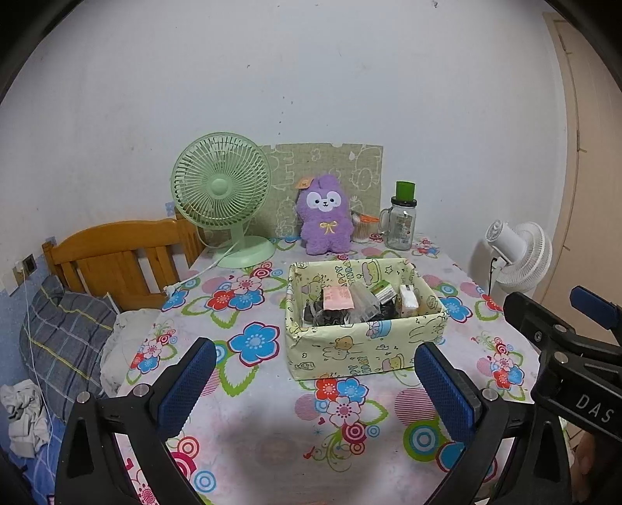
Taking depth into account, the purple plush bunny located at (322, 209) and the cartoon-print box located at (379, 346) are 42 centimeters apart.
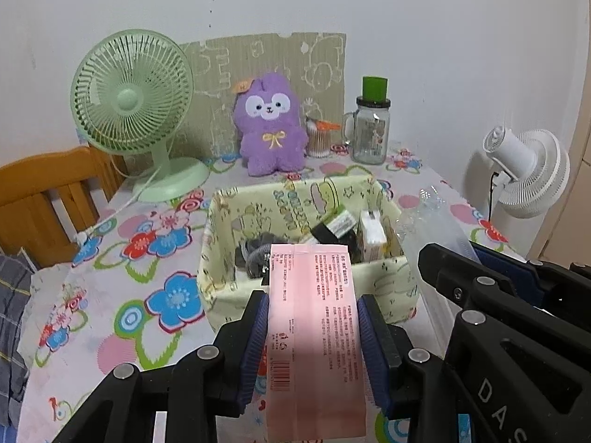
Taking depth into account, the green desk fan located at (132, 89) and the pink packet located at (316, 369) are 44 centimeters apart.
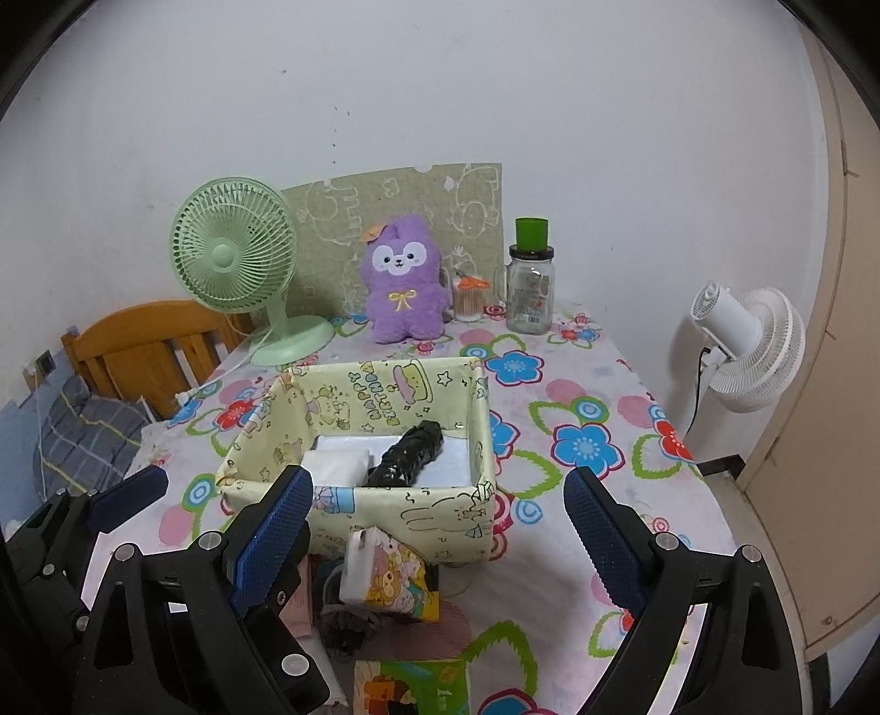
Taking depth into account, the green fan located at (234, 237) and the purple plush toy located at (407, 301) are 29 centimeters apart.
